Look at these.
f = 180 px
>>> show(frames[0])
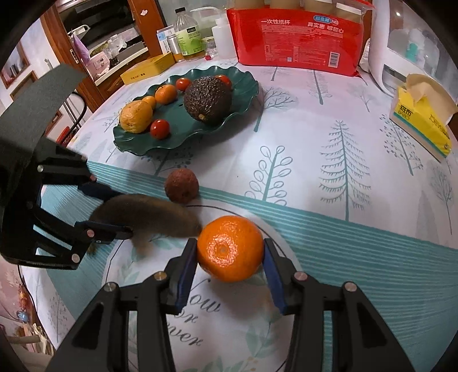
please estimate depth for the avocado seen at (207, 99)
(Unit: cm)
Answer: Around 17 centimeters
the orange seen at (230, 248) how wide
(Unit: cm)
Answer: Around 4 centimeters
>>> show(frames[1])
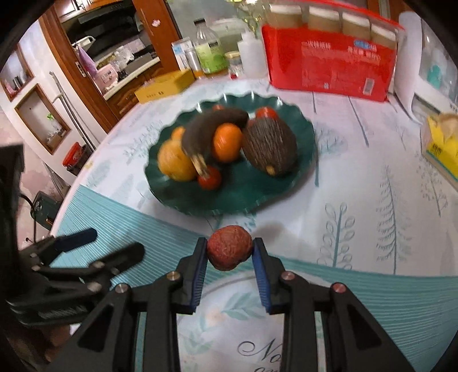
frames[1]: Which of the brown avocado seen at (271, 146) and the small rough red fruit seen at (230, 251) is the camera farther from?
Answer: The brown avocado
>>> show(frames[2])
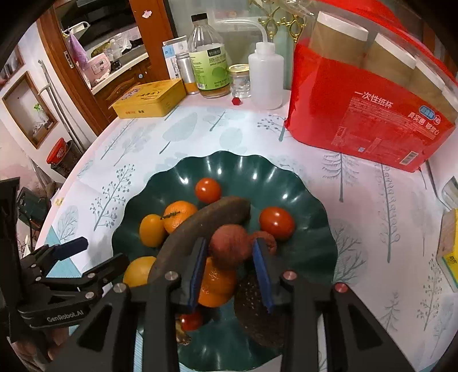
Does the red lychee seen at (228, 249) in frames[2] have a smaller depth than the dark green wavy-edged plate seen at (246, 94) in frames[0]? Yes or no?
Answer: Yes
